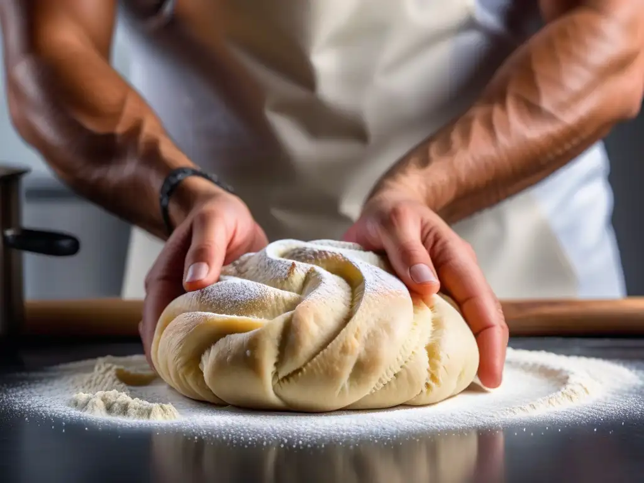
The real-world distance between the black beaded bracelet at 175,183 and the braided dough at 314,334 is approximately 32.0 centimeters.
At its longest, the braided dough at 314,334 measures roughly 21.9 centimeters.
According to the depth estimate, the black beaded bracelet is 105.7 centimeters from the camera.
